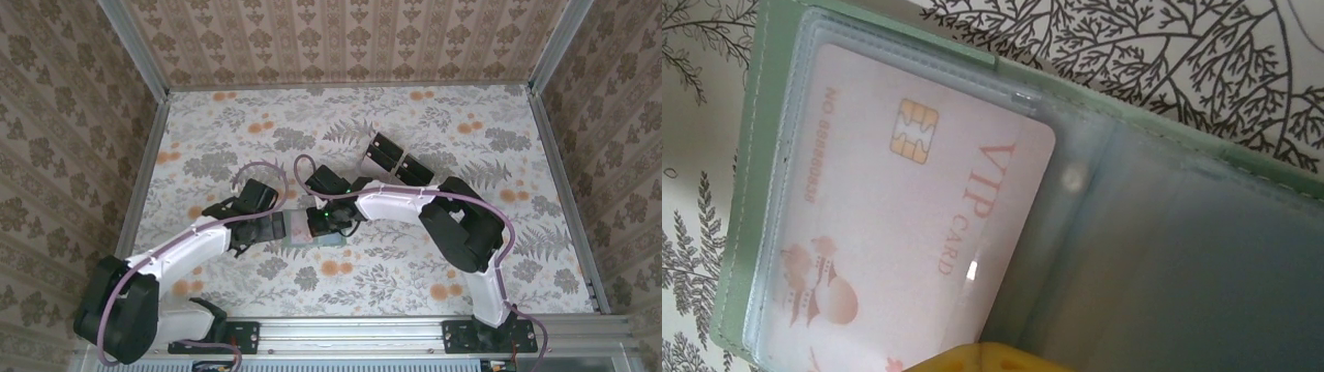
sideways and vertical correction to aim the gripper at the card holder at (759,157)? Go 5.6 centimeters to the left and 3.6 centimeters up.
Estimate the camera's range to the card holder at (759,157). I'd say 10.9 centimeters.
